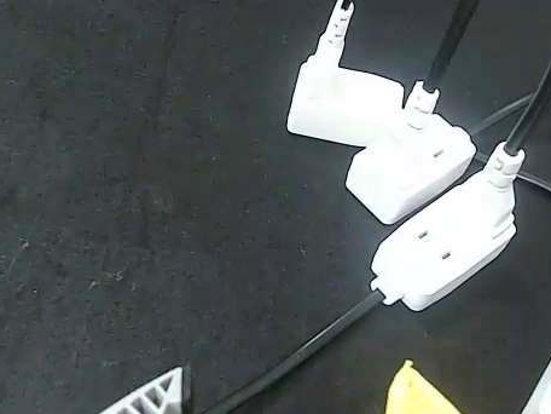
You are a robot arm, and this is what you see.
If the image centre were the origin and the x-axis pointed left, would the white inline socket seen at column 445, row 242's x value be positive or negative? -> Negative.
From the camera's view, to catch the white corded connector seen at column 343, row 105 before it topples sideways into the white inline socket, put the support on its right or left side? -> Right.
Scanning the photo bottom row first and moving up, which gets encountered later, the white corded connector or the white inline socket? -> The white corded connector.
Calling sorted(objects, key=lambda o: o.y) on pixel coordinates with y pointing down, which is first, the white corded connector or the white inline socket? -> The white corded connector.
